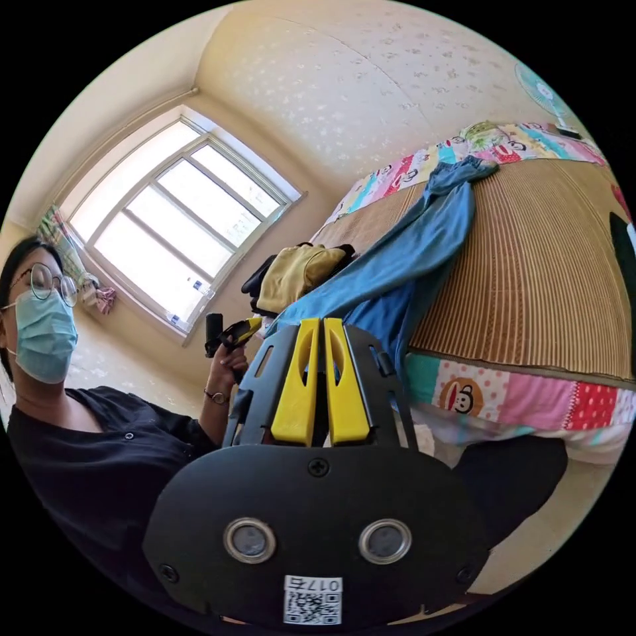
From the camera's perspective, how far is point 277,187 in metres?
1.702

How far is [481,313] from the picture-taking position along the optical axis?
0.247 meters

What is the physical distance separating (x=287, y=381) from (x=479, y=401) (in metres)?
0.287

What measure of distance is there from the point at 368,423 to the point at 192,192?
2.215 m

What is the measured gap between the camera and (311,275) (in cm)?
59.0

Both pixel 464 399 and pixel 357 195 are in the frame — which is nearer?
pixel 464 399

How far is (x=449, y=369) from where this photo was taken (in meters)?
0.248

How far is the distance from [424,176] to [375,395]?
1100mm

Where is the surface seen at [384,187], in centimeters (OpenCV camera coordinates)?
(40.8, -85.1, 93.6)

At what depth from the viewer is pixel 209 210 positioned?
1.424 m

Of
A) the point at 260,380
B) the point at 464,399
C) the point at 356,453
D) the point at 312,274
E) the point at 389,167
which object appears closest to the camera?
the point at 356,453

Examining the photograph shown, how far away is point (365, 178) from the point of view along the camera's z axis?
4.614ft

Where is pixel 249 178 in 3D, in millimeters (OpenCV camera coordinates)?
(-764, -1599, 1592)

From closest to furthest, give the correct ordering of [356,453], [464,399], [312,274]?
[356,453], [464,399], [312,274]

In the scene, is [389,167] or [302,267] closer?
[302,267]

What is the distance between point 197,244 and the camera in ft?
4.638

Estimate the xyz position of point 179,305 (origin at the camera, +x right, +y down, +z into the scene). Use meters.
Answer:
(-1.210, -0.164, 1.354)

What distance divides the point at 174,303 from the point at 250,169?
5.239ft

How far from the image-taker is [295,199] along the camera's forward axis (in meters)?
1.731

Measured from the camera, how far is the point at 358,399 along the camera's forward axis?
0.070 meters

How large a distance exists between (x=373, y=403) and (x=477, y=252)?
0.445 meters

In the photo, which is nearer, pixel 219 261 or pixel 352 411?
pixel 352 411

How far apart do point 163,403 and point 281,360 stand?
1309mm
